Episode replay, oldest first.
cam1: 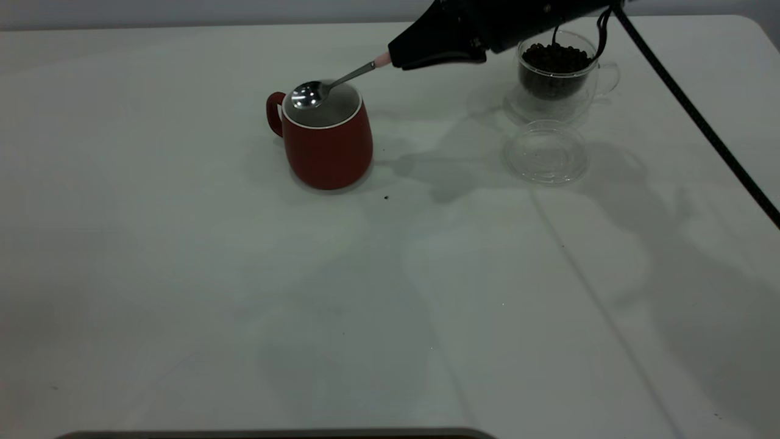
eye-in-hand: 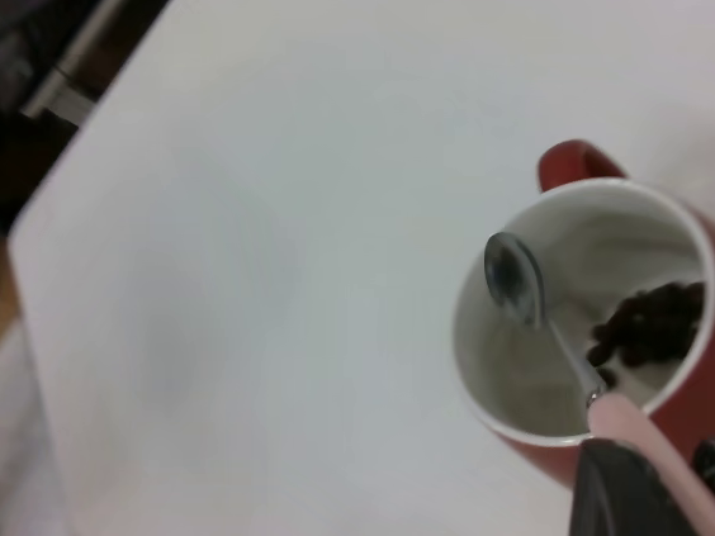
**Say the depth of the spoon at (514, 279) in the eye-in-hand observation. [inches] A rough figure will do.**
9 inches.

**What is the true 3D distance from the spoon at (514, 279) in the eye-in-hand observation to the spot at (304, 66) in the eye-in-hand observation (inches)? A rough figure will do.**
13 inches.

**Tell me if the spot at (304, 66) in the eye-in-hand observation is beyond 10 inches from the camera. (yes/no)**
Yes.

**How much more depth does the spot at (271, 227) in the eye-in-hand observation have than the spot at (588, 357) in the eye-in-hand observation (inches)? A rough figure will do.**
8 inches.

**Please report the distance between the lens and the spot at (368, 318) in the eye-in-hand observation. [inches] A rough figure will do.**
15 inches.

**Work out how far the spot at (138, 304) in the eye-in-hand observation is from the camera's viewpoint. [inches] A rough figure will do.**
22 inches.

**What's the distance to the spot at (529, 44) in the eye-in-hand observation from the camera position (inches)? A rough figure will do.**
15 inches.

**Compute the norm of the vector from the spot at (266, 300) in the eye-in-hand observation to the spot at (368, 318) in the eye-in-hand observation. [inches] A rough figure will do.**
3 inches.

